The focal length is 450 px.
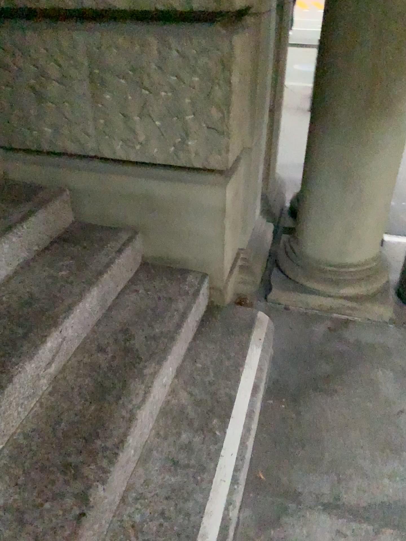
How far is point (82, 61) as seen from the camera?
1589 millimetres

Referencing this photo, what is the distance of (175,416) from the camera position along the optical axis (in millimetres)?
1483

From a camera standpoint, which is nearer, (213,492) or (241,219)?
(213,492)

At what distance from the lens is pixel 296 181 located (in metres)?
3.00

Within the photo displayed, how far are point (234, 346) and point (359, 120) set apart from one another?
1026 millimetres

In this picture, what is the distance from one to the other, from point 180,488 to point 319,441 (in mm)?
562

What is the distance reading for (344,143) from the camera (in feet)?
6.05

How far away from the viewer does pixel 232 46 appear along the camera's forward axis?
156 centimetres

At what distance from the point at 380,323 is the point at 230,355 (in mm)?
837

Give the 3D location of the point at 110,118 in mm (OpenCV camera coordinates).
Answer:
(-345, -548, 1678)

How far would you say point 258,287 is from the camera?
7.70 feet

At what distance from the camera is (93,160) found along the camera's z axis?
185cm

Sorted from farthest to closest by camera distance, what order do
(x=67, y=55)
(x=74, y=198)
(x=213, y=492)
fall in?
(x=74, y=198) > (x=67, y=55) > (x=213, y=492)

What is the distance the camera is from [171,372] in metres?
1.60

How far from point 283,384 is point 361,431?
0.33 m

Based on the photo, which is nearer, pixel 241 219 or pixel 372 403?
pixel 372 403

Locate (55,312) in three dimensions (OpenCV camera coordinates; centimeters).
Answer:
(-47, 15, 143)

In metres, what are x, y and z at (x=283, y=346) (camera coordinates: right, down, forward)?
(0.36, 0.37, 2.00)

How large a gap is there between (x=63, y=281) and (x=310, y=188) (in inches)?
46.4

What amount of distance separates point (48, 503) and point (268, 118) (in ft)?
7.03

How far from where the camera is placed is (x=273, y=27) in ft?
7.41

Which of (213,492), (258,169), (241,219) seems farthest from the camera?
(258,169)

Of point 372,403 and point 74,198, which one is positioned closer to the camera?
point 372,403
